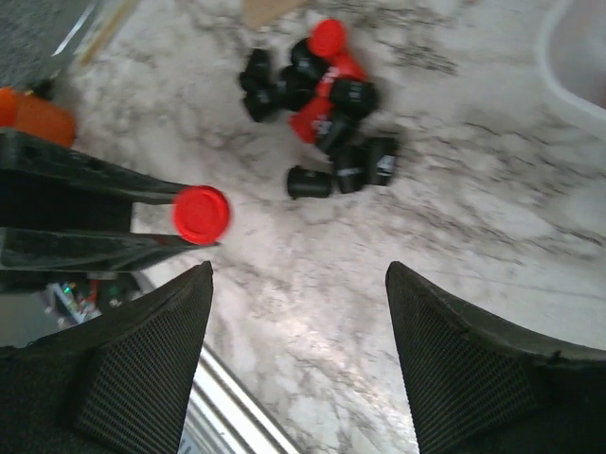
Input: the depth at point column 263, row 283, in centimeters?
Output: Approximately 40.5 cm
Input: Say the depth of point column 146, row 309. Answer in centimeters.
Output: Approximately 9.6 cm
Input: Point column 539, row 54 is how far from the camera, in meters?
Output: Approximately 0.255 m
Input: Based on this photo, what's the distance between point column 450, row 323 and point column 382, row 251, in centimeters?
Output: Approximately 27.1 cm
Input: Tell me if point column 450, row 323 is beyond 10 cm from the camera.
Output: No
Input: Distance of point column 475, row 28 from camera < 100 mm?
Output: No
